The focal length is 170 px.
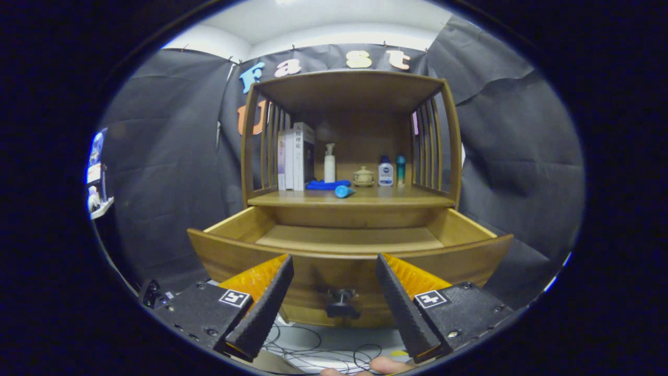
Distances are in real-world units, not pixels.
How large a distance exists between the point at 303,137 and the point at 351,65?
976 millimetres

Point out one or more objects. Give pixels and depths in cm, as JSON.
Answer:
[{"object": "small lidded pot", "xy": [363, 176], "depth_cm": 62.9}, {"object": "slim teal bottle", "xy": [400, 168], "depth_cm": 66.3}, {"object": "wooden cabinet", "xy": [352, 86], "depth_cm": 42.2}, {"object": "white pump bottle", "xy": [330, 163], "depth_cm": 66.1}]

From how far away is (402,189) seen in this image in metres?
0.567

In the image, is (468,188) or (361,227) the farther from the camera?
(468,188)

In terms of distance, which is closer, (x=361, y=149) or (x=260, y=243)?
(x=260, y=243)

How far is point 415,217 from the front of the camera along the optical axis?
46.8 centimetres

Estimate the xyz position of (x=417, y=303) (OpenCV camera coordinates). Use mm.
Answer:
(42, 69, 61)

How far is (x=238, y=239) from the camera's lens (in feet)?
1.047

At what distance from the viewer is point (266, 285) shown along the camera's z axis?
3.38 inches

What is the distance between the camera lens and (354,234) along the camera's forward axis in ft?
1.507

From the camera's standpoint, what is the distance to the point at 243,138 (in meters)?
0.371

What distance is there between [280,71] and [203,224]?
57.55 inches

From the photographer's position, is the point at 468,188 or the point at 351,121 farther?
the point at 468,188

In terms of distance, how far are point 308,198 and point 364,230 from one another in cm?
19.9

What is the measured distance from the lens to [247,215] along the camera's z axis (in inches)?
14.27

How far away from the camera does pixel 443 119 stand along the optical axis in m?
0.840

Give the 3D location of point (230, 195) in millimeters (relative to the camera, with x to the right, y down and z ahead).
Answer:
(-802, 41, 1059)

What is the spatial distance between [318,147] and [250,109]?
36.5cm
